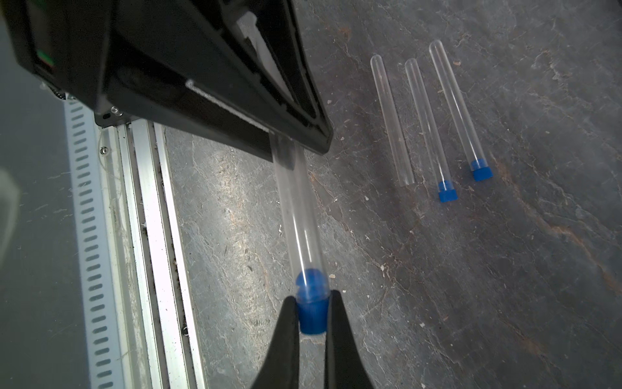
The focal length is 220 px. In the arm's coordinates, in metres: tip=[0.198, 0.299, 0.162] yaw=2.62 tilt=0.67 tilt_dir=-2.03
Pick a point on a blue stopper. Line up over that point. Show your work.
Blue stopper: at (312, 316)
Going straight down, the gripper lands at: (307, 312)
Gap right in the image ≈ 0.003 m
Gap up in the image ≈ 0.003 m
Image right, in the arm's axes = (cos(yaw), sin(yaw)) = (cos(2.62), sin(2.62)) = (-0.867, 0.498)
Image up, in the arm's axes = (-sin(yaw), cos(yaw)) = (-0.498, -0.867)
Move = gap right × image right + gap up × image up = 0.003 × (-0.867, 0.498) + 0.003 × (-0.498, -0.867) = (-0.004, -0.001) m
New position = tip + move = (0.198, 0.299) + (-0.004, -0.001) = (0.194, 0.298) m
Length of the move = √((-0.004)² + (-0.001)²) = 0.004 m
Already lined up (within 0.02 m)? 0.004 < 0.02, so yes
